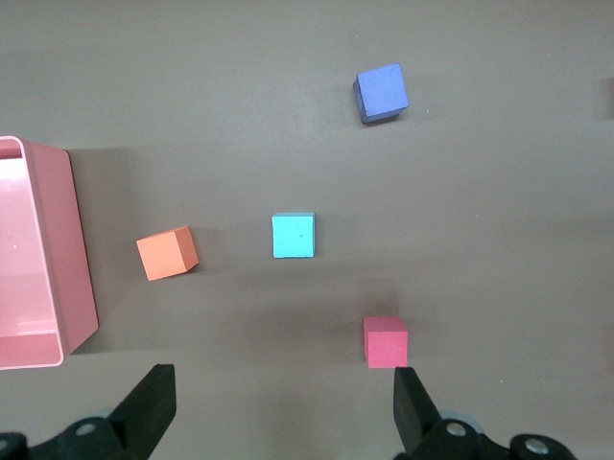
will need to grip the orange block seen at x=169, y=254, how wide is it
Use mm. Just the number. 80
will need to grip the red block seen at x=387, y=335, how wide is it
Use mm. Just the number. 63
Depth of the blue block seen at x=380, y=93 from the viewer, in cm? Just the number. 50.3
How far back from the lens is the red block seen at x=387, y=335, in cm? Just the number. 55.2
